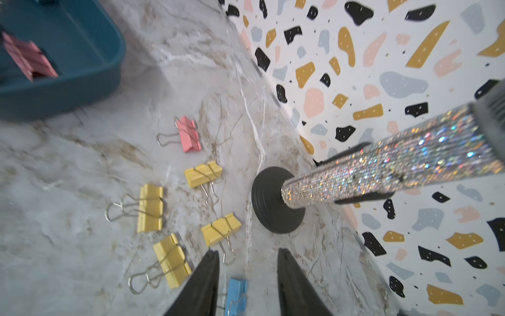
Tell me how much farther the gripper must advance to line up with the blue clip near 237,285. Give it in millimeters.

around 73 mm

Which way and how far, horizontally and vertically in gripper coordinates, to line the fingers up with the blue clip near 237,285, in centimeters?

1.6 cm left; 15.3 cm down

